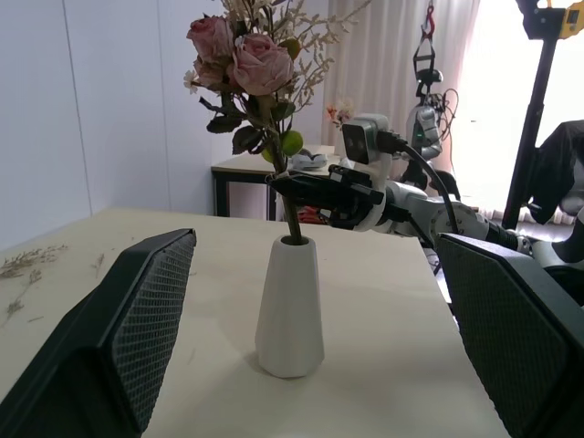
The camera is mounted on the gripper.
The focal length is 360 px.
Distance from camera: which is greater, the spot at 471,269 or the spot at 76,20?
The more distant is the spot at 76,20.
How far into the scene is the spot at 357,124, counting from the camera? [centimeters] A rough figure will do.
It's about 37 cm away.
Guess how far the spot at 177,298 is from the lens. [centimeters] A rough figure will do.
Around 9 cm.
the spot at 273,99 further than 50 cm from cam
no
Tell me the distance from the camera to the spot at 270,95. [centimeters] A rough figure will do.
It's roughly 29 cm from the lens.
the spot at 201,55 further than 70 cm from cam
no
